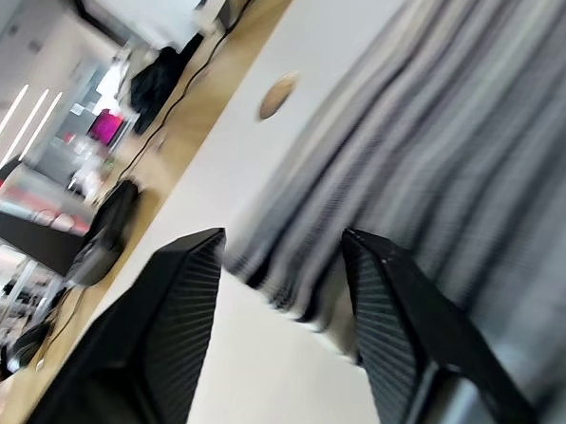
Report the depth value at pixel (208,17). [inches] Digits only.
22.0

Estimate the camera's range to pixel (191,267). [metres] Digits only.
0.072

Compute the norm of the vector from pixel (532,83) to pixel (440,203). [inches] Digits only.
2.0

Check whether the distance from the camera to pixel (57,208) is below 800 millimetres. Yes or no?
Yes

